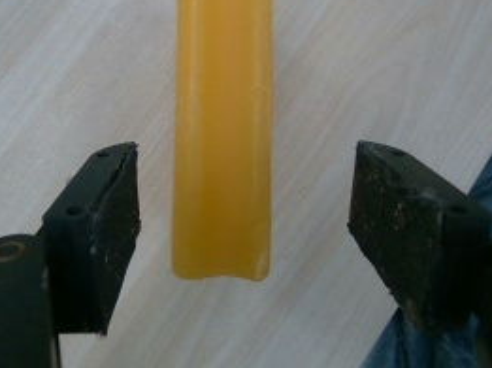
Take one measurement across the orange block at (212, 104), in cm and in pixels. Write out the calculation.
Actual size ≈ 2.9 cm
Endpoints: (175, 104), (271, 106)
Apparent size = sqrt((271 - 175)^2 + (106 - 104)^2) = 96 px
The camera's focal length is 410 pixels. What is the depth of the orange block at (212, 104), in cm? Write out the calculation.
Depth = focal length * actual size / apparent size = 410 * 2.9 / 96 = 12.4 cm
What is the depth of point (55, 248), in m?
0.070
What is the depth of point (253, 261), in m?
0.117
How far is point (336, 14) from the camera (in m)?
0.201
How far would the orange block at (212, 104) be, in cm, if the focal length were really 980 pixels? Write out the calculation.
Depth = focal length * actual size / apparent size = 980 * 2.9 / 96 = 29.6 cm
